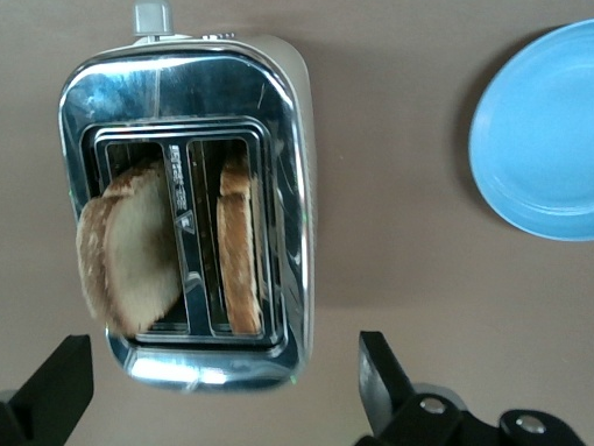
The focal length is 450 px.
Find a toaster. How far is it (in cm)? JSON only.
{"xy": [171, 97], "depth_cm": 25.8}
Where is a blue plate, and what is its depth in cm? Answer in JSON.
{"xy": [549, 120], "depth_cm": 40.1}
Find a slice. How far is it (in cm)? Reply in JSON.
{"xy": [129, 270], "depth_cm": 26.9}
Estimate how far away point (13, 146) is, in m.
0.49
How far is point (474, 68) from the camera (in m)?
0.40
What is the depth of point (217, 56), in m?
0.25
